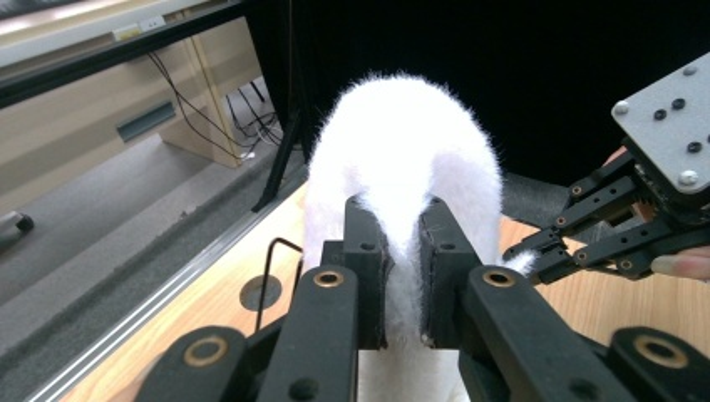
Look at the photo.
In this image, which is closer: the surface at x=82, y=273 or the surface at x=483, y=304? -> the surface at x=483, y=304
what is distance of the surface at x=49, y=263 to the camera -> 126 cm
How far is the surface at x=213, y=190 from where the picture was taken? -> 149 cm
Checking: how far is the surface at x=335, y=17 from my camera right now? -> 128 cm
Which is closer to the camera if you compare the surface at x=414, y=180 and the surface at x=474, y=42? -> the surface at x=414, y=180
Roughly how far is the surface at x=213, y=190 from the surface at x=474, y=42 in the actual scene? -> 111 cm
Checking: how far is the surface at x=49, y=263 from the surface at x=483, y=304? -> 163 cm
